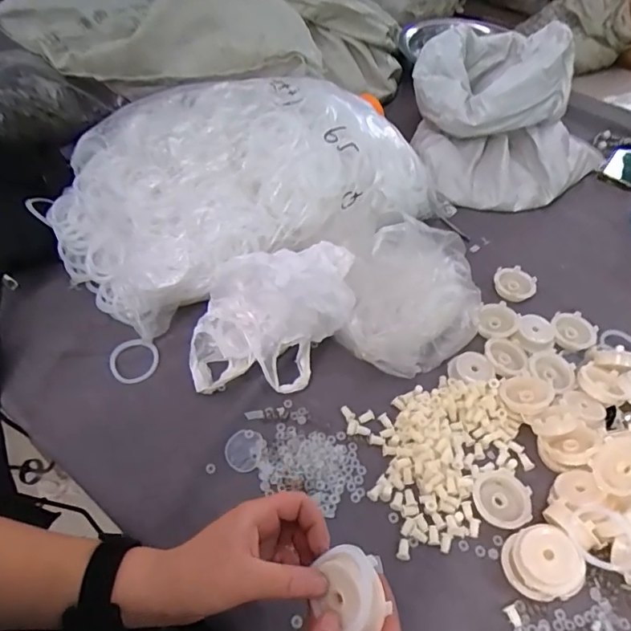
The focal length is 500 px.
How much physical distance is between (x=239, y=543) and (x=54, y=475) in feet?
1.502

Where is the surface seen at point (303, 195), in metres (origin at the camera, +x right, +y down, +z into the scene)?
(-0.015, -0.142, 0.585)

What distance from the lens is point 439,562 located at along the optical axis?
44.3 cm

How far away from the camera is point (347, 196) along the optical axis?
0.619 meters

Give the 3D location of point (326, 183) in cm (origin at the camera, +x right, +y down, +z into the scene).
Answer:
(1.3, -15.9, 59.8)

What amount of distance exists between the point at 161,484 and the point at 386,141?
0.495 metres

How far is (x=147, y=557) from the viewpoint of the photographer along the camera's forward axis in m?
0.328

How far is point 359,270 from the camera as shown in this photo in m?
0.544

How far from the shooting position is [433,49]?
807 mm

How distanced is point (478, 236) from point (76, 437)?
58.8 centimetres

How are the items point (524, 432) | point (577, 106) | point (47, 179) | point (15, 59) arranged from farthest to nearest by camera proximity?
1. point (577, 106)
2. point (15, 59)
3. point (47, 179)
4. point (524, 432)

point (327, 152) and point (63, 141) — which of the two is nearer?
point (327, 152)

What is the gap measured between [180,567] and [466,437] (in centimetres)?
32.0

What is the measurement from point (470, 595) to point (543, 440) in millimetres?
173

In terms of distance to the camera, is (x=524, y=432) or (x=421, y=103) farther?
(x=421, y=103)

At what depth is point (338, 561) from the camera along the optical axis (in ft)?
1.045

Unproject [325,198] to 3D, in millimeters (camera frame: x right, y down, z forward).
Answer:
(12, -142, 605)

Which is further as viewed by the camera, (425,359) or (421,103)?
(421,103)

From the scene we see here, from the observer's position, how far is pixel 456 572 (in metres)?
0.439

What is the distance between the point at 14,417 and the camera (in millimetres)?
515

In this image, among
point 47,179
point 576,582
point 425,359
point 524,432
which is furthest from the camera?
point 47,179

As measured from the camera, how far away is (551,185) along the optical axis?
0.804 metres

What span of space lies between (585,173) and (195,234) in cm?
68.6
